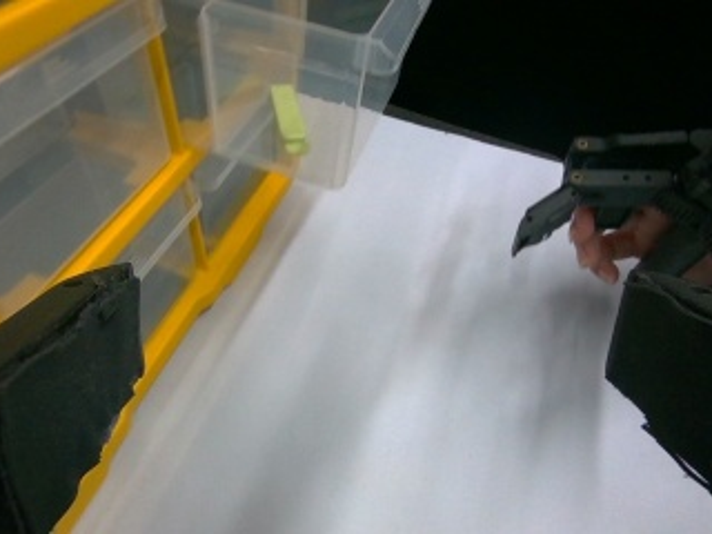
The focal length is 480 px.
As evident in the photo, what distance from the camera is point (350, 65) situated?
0.189m

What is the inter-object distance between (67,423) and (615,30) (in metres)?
1.272

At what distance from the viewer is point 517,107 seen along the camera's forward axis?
128.4 cm

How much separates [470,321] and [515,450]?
0.297ft

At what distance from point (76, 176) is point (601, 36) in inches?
47.15

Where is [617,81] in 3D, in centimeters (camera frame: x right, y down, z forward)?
(60.3, -43.0, 114.6)

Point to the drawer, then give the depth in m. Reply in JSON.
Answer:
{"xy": [303, 76], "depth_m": 0.199}

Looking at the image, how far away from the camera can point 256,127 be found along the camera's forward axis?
225mm

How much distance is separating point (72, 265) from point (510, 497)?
10.02 inches

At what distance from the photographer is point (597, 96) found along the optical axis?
119.0 cm

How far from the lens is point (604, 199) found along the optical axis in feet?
0.847

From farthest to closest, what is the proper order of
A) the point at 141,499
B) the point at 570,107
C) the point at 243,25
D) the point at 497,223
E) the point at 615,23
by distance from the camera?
the point at 570,107
the point at 615,23
the point at 497,223
the point at 141,499
the point at 243,25

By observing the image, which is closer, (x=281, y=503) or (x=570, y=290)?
(x=281, y=503)

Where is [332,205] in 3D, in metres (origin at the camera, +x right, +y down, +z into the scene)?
(-0.020, -0.051, 0.406)

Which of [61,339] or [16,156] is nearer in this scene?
[61,339]

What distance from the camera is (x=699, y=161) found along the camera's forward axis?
250 mm

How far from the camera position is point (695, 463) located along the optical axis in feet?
0.259

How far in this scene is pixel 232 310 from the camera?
13.00 inches
